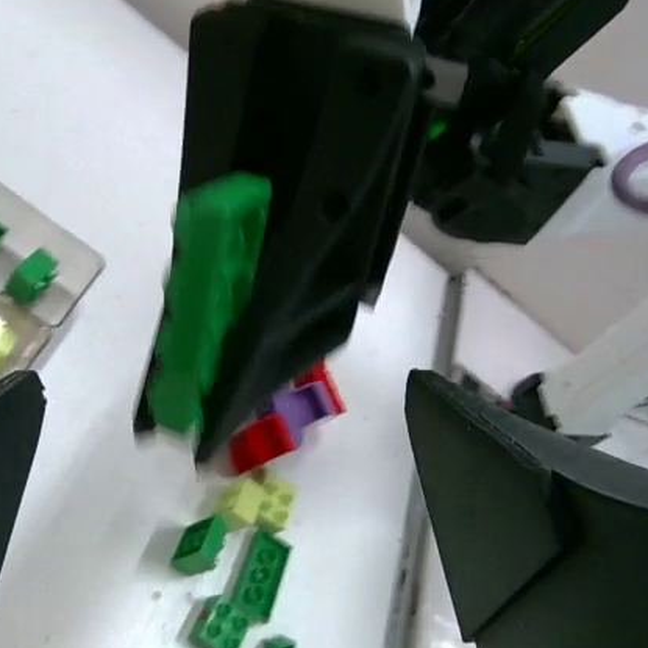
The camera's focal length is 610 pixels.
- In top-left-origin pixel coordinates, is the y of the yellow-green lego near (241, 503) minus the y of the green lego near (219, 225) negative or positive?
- positive
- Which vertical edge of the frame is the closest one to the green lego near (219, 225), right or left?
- left
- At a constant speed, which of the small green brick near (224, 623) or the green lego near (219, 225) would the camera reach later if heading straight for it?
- the small green brick
